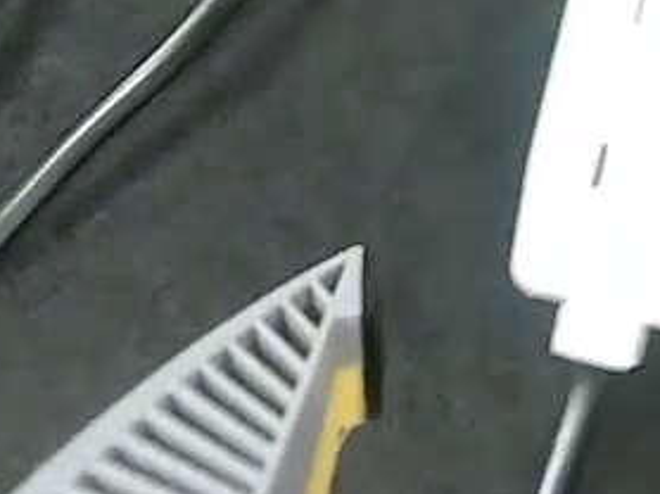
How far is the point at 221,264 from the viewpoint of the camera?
17.2cm

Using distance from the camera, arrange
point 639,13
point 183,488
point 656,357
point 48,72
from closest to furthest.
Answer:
point 183,488 → point 639,13 → point 656,357 → point 48,72

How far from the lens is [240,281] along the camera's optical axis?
171 mm

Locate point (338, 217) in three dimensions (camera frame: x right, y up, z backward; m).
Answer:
(0.001, 0.005, -0.167)

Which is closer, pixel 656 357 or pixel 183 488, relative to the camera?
pixel 183 488

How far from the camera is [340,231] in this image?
167 millimetres

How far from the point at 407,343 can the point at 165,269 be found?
1.57 inches

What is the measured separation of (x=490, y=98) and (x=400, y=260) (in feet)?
0.092

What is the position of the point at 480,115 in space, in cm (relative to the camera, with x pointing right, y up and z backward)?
(2.3, 2.0, -16.1)

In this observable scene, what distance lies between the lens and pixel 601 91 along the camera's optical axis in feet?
0.452

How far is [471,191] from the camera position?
0.162m

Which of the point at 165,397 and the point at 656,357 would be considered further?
the point at 656,357

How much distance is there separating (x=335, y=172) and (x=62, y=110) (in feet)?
0.151

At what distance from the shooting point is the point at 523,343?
6.35 inches

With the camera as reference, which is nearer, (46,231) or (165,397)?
(165,397)

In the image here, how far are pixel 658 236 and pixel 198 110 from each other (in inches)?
2.96

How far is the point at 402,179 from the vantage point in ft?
0.540

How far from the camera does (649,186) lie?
137 millimetres

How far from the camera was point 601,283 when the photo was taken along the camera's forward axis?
0.458 feet

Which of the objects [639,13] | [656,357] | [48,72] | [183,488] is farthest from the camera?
[48,72]

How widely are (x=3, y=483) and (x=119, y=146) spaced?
56 mm

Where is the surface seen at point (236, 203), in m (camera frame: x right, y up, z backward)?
(-0.015, 0.007, -0.171)
